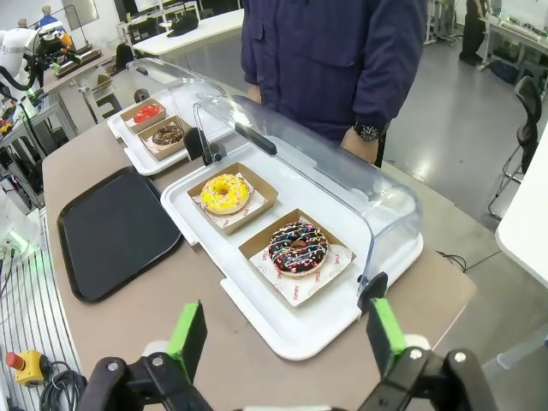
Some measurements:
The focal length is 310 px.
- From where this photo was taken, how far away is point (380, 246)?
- Approximately 13.1 in.
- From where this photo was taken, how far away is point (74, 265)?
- Approximately 22.1 in.
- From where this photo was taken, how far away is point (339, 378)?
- Approximately 13.8 in.
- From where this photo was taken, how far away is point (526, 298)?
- Approximately 39.3 in.
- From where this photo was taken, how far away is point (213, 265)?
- Approximately 20.1 in.
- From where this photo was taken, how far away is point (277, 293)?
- Approximately 17.6 in.
